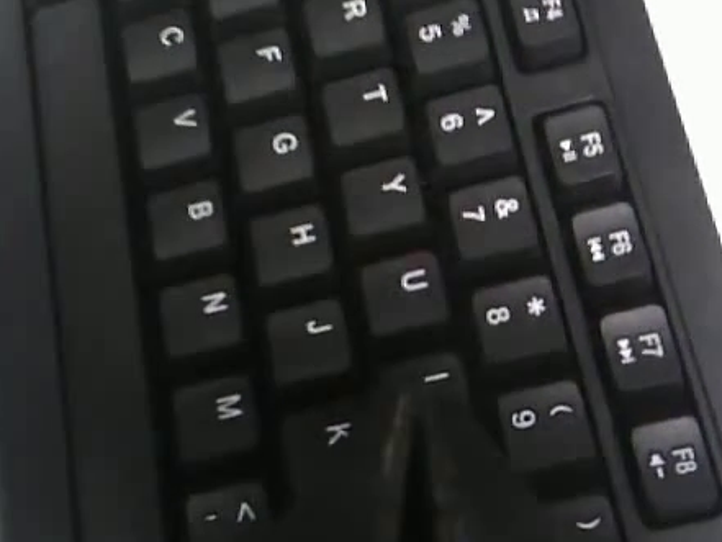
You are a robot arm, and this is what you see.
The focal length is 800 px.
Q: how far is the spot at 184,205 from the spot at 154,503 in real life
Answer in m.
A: Estimated: 0.055 meters.
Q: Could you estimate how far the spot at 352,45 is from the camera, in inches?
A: About 6.2 inches.
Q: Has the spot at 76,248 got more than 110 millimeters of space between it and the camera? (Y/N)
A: Y
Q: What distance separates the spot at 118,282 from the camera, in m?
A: The spot at 118,282 sits about 0.157 meters away.
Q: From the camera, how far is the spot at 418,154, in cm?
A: Maybe 15.3 centimeters.
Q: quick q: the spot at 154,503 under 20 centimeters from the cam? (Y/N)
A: Y
